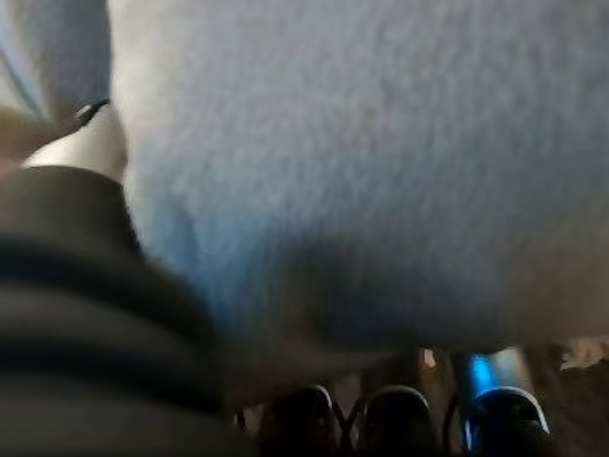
From where this photo was taken, how far away is the cushion seen at (496, 80)? I need it in m.
Answer:
Approximately 0.047 metres
What depth would a depth sensor at the camera report for point (246, 335)? I need it in m.
Answer:
Approximately 0.064 metres
Could you work out the distance between the cushion seen at (496, 80) and point (415, 252)? I need it in m.
Answer:
Approximately 0.021 metres
distance camera point (226, 64)
I need it in m.
Answer:
Approximately 0.057 metres
Give the depth of point (447, 0) relative to the camera. I need it in m.
Answer:
Approximately 0.047 metres
